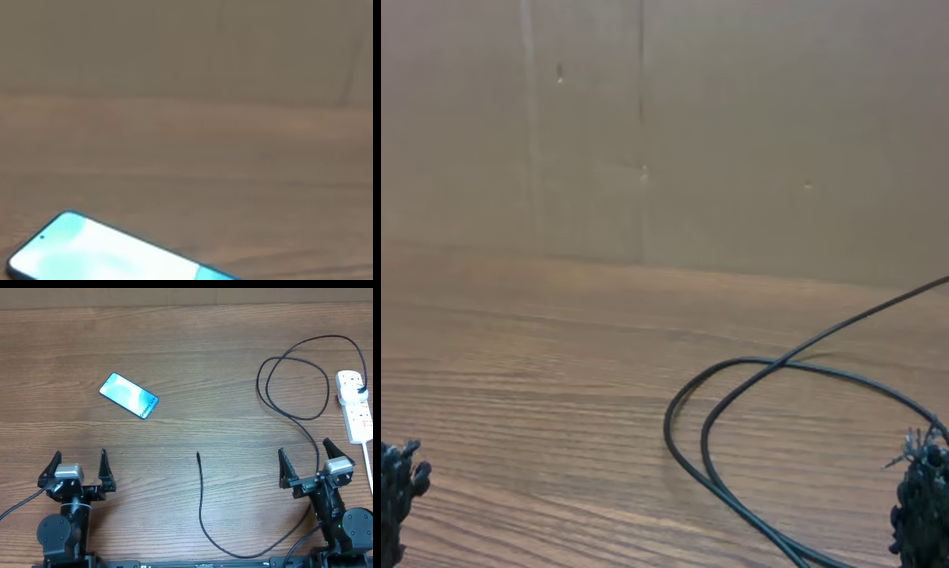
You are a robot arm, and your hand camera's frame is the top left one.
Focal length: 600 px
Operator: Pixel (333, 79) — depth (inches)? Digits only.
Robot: 26.8
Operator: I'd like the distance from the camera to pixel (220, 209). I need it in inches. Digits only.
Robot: 18.3
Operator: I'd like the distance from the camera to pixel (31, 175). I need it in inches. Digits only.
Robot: 18.3
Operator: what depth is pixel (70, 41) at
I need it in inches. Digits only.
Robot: 23.7
